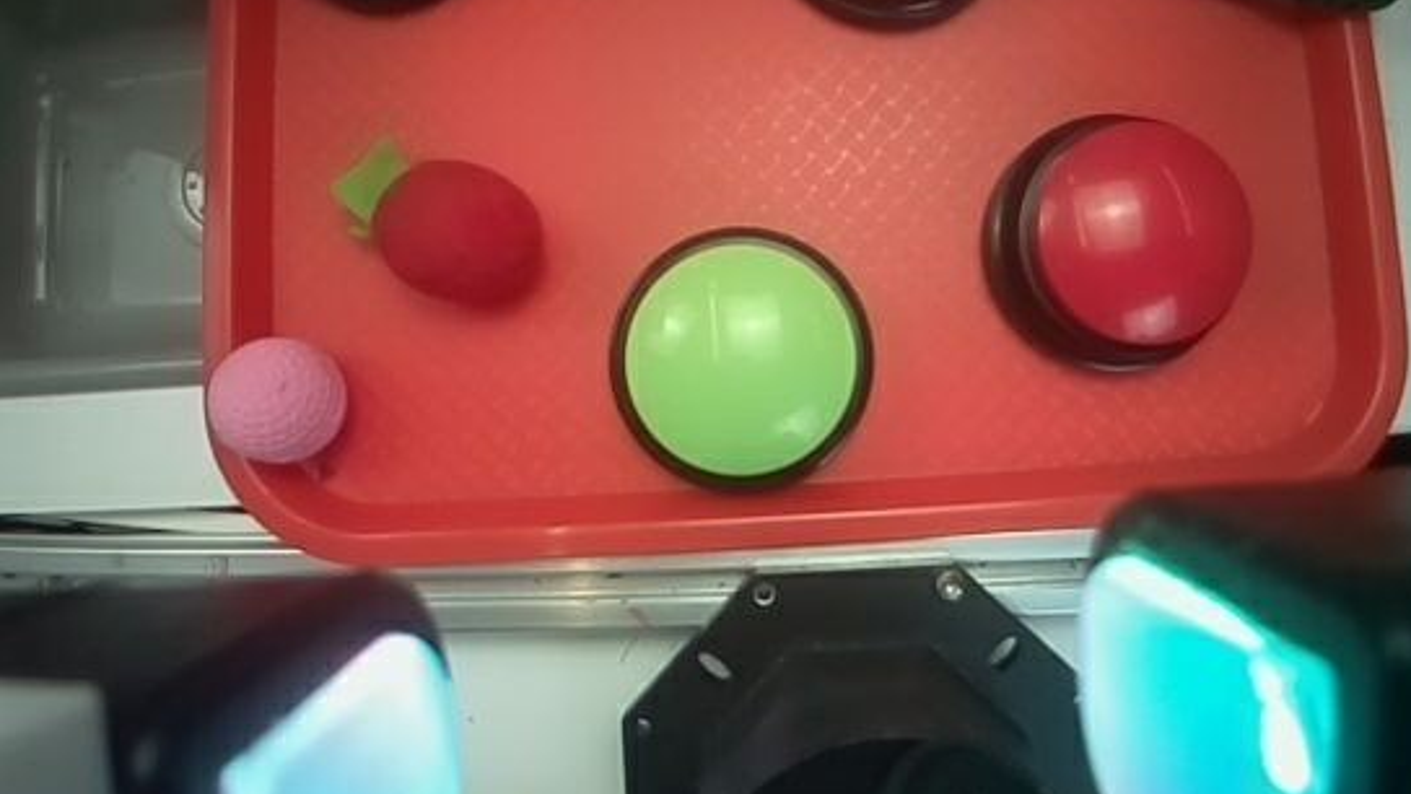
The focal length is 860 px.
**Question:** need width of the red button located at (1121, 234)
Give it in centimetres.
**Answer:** 7.3 cm

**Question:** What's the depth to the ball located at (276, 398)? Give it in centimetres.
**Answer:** 26.3 cm

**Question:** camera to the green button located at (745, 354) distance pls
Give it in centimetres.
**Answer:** 26.6 cm

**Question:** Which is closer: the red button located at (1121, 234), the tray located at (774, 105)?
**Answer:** the red button

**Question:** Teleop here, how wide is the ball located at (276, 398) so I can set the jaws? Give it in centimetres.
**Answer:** 4.1 cm

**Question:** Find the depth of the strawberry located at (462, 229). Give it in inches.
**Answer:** 10.6 in

